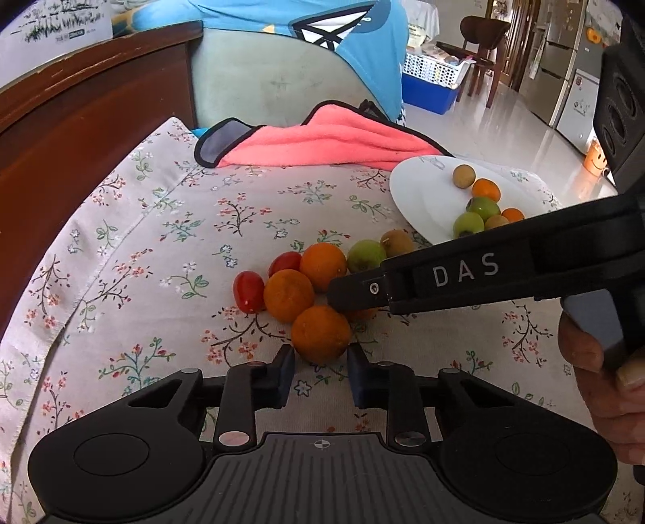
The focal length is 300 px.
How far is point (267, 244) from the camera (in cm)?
23.0
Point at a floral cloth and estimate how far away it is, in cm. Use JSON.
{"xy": [128, 301], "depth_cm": 18.7}
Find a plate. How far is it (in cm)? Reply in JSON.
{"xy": [426, 197], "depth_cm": 28.2}
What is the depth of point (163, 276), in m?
0.203
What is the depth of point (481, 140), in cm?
131.0
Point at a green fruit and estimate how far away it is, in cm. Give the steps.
Position in the image: (366, 255)
Opposite edges: (347, 259), (385, 250)
Size in the image = sqrt((385 - 347)**2 + (259 - 250)**2) = 39 px
True size ~ 2.7 cm
Depth = focal length * true size / size in the image = 300 * 2.7 / 39 = 20.8 cm
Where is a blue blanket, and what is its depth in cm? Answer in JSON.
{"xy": [368, 33], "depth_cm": 29.1}
